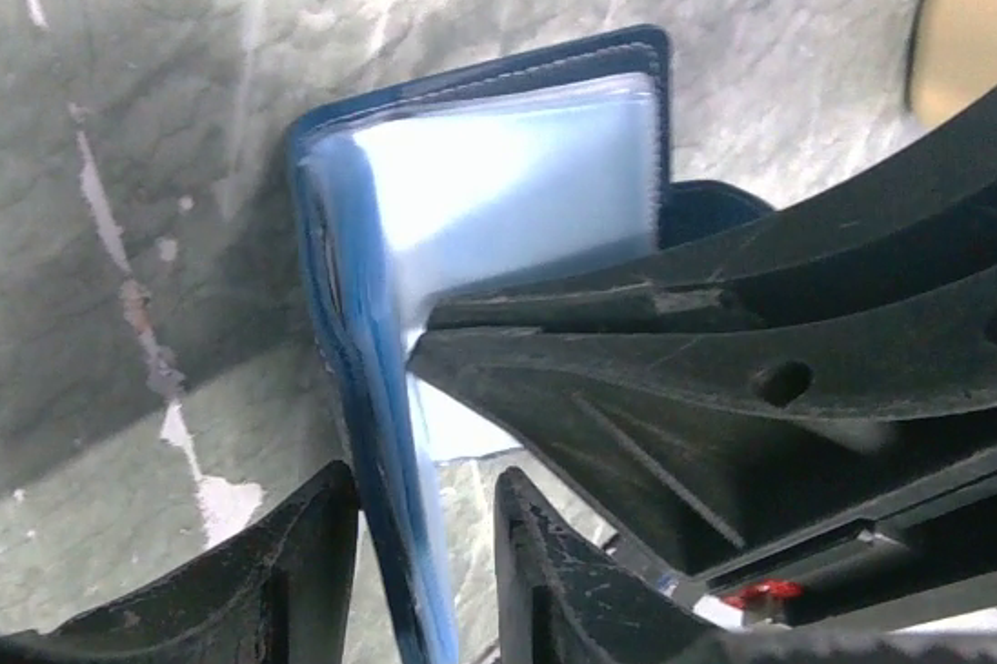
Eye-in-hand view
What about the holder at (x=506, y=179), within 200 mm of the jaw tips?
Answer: yes
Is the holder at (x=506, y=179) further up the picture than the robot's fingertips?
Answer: yes
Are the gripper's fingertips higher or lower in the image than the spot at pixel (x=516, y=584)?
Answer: higher
